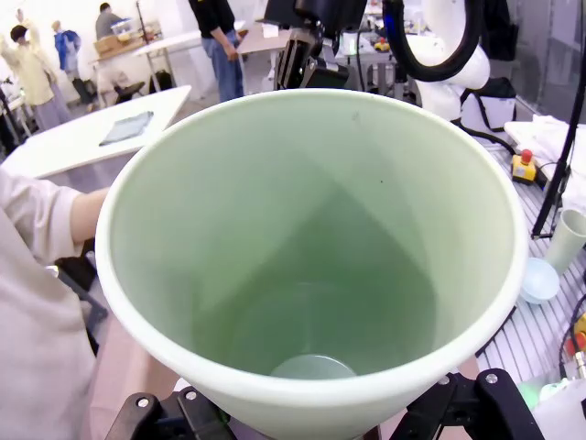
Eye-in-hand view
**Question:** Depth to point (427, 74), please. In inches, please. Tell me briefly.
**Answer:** The camera is separated from point (427, 74) by 11.3 inches.

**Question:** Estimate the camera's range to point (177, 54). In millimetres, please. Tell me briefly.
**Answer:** From where the picture was taken, point (177, 54) is about 3433 millimetres away.

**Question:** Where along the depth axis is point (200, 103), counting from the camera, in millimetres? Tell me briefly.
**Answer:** The z-distance from the camera to point (200, 103) is 3538 millimetres.

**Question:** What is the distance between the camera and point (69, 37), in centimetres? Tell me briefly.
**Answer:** In camera coordinates, point (69, 37) has a depth of 375.2 centimetres.

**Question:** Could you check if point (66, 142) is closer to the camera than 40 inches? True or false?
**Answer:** false

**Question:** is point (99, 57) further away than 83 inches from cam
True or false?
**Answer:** true

